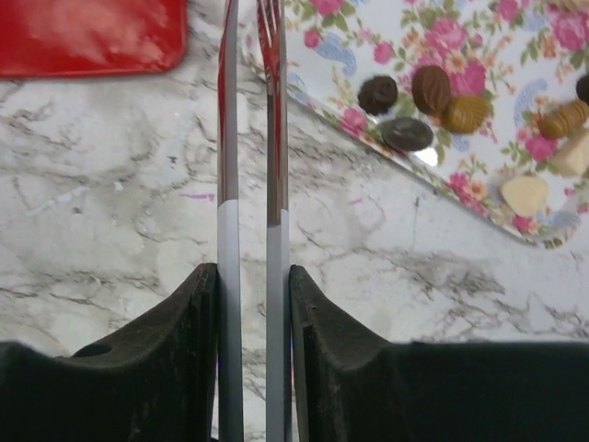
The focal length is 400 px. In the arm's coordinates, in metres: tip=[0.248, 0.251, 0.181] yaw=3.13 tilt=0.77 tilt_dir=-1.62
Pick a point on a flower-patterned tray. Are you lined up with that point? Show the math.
Flower-patterned tray: at (514, 48)
Spot straight below the gripper: (254, 226)
Gap right in the image ≈ 0.198 m
Gap up in the image ≈ 0.134 m
Image right, in the arm's axes = (cos(yaw), sin(yaw)) = (cos(3.13), sin(3.13)) = (-1.000, 0.012)
Image up, in the arm's axes = (-sin(yaw), cos(yaw)) = (-0.012, -1.000)
Move = gap right * image right + gap up * image up = 0.198 * (-1.000, 0.012) + 0.134 * (-0.012, -1.000) = (-0.200, -0.132) m
Goal = tip + move = (0.248, 0.251) + (-0.200, -0.132) = (0.048, 0.119) m
Length of the move = sqrt((-0.200)^2 + (-0.132)^2) = 0.240 m
Lined up (within 0.02 m)? 0.240 >= 0.02, so no
